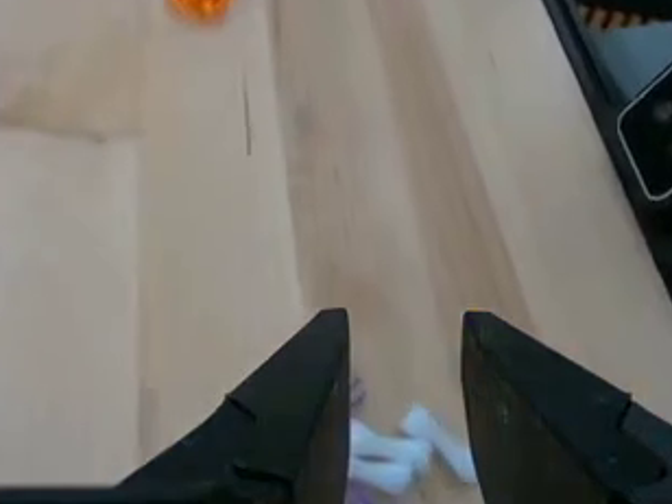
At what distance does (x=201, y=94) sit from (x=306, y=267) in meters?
0.071

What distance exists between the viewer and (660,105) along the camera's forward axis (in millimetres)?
261

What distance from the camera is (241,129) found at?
23.2cm

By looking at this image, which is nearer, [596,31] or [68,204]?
[68,204]

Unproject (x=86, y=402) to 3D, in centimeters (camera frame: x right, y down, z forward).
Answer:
(-6.1, 3.6, 17.4)

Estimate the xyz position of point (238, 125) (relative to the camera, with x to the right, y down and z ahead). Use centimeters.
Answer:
(-3.2, -4.2, 23.3)

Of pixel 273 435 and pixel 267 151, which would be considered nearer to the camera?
pixel 273 435

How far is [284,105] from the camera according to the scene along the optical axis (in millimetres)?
244

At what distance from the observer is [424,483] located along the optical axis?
7.51 inches

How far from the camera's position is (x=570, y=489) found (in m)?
0.069

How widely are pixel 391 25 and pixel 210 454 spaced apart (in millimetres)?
251

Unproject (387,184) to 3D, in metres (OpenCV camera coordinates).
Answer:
(0.018, -0.023, 0.240)

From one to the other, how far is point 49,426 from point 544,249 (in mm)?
167

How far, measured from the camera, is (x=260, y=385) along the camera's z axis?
79 millimetres

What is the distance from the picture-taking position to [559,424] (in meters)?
0.071

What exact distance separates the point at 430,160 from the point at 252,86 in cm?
6.8

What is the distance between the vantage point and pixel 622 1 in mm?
2000

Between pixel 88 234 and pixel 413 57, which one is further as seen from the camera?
pixel 413 57

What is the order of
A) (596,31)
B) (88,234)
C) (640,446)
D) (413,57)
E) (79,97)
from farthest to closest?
(596,31) → (413,57) → (79,97) → (88,234) → (640,446)

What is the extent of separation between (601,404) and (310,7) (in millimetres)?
233

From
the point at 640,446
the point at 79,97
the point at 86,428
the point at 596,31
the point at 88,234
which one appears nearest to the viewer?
the point at 640,446

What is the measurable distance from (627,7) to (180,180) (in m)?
2.095

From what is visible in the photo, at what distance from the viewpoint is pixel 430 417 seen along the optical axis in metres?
0.200
